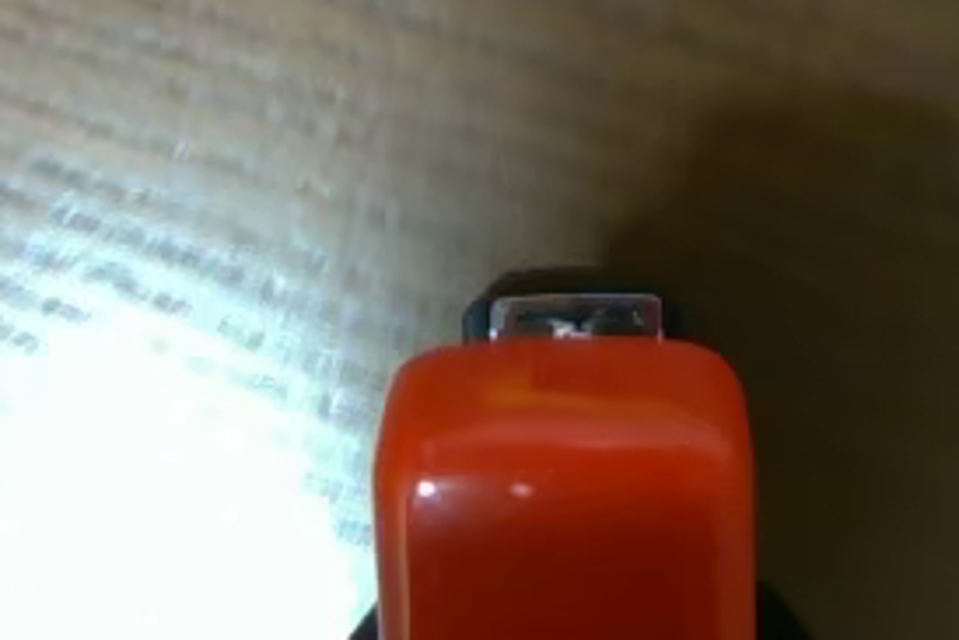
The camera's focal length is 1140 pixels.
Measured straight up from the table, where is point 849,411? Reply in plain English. Its height is 0.0 inches.
